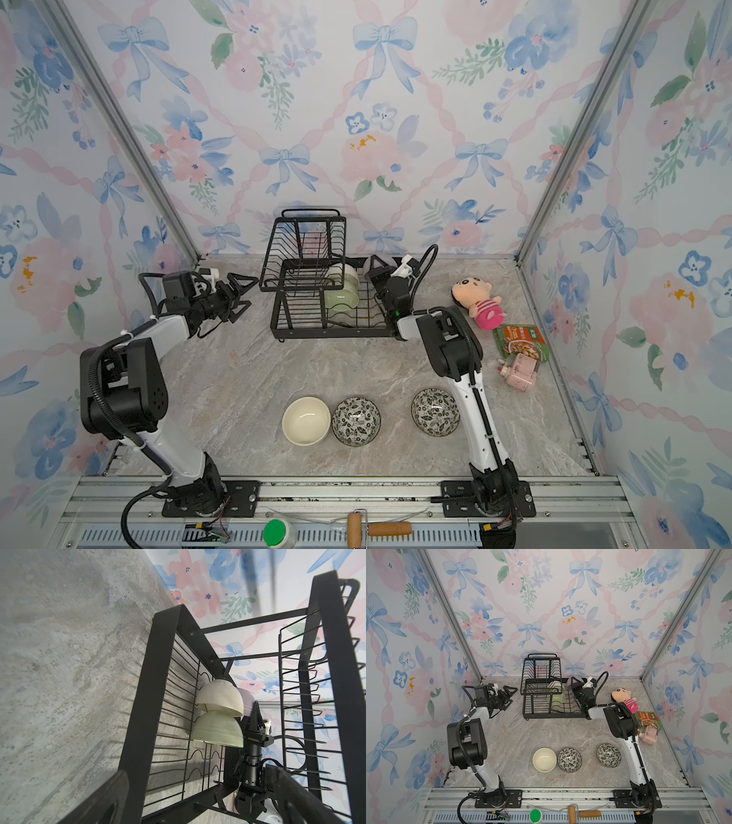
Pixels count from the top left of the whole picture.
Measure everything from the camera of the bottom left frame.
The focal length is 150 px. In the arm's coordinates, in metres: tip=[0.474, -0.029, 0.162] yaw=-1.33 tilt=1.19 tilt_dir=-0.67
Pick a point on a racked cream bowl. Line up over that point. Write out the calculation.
Racked cream bowl: pixel (220, 698)
Spot straight below the gripper: (78, 751)
Offset right in the image: about 0.195 m
Offset up in the image: about 0.061 m
Image right, in the arm's axes = (cos(yaw), sin(yaw)) = (cos(-1.33), sin(-1.33)) = (0.238, -0.971)
Image up, in the arm's axes = (-sin(yaw), cos(yaw)) = (0.971, 0.238)
Move = offset right * image right + offset up * image up = 0.195 * (0.238, -0.971) + 0.061 * (0.971, 0.238) = (0.106, -0.175) m
New position = tip + move = (0.474, -0.029) + (0.106, -0.175) = (0.580, -0.204) m
Length of the move = sqrt(0.106^2 + (-0.175)^2) = 0.205 m
Lined up before moving (within 0.02 m)? 0.205 >= 0.02, so no
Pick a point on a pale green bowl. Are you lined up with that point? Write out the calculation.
Pale green bowl: pixel (217, 730)
Spot straight below the gripper: (78, 751)
Offset right in the image: about 0.183 m
Offset up in the image: about 0.004 m
Image right, in the arm's axes = (cos(yaw), sin(yaw)) = (cos(-1.33), sin(-1.33)) = (0.238, -0.971)
Image up, in the arm's axes = (-sin(yaw), cos(yaw)) = (0.971, 0.238)
Move = offset right * image right + offset up * image up = 0.183 * (0.238, -0.971) + 0.004 * (0.971, 0.238) = (0.047, -0.177) m
New position = tip + move = (0.474, -0.029) + (0.047, -0.177) = (0.521, -0.206) m
Length of the move = sqrt(0.047^2 + (-0.177)^2) = 0.183 m
Lined up (within 0.02 m)? 0.183 >= 0.02, so no
